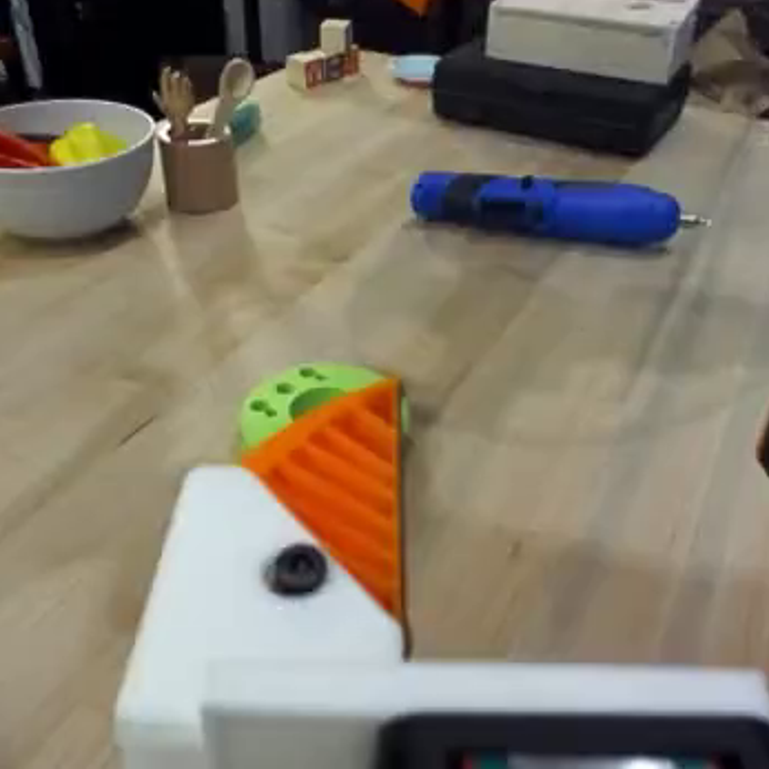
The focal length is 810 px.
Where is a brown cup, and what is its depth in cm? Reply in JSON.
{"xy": [196, 160], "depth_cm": 63.1}
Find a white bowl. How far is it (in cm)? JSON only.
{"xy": [63, 202], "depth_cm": 56.4}
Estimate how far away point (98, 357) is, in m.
0.490
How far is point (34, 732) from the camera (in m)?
0.298
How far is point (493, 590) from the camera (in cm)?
35.6
